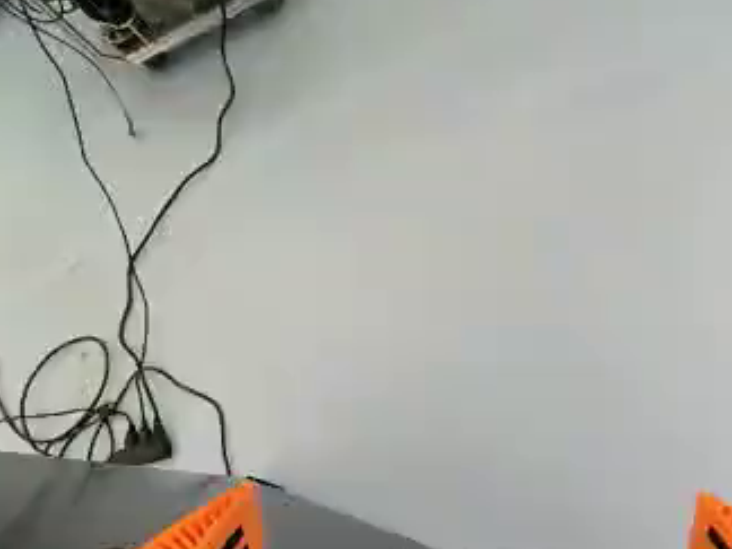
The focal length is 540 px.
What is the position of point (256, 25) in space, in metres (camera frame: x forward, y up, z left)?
(1.582, 0.600, 0.251)

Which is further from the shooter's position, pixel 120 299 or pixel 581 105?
pixel 120 299

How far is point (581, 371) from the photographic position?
35.56 inches

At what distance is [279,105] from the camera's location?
57.08 inches

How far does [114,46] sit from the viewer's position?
1600 millimetres

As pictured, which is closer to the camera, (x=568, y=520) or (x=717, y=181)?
(x=568, y=520)

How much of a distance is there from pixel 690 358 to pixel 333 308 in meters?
0.701

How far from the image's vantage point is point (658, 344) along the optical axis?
0.869 m

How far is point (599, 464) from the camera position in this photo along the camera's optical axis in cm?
82.3

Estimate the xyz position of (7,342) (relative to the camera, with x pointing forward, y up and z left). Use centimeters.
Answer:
(149.0, -17.9, 84.3)

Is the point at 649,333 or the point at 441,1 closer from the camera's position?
the point at 649,333

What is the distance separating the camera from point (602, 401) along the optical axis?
867 mm

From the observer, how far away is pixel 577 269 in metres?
0.988

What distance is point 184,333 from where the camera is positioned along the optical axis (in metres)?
1.292

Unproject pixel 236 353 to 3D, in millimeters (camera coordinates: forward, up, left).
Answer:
(1216, -174, 268)

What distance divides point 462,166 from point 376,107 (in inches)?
10.61

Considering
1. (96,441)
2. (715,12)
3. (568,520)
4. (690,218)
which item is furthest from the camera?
(96,441)

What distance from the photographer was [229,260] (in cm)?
132.2

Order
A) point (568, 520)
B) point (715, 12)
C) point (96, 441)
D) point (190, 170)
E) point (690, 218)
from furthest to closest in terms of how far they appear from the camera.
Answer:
point (190, 170) → point (96, 441) → point (715, 12) → point (690, 218) → point (568, 520)

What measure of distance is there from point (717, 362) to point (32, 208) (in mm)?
1665

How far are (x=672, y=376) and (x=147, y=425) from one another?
3.504 ft

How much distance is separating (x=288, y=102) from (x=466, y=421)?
2.914 ft

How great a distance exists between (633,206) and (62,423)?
1308 millimetres
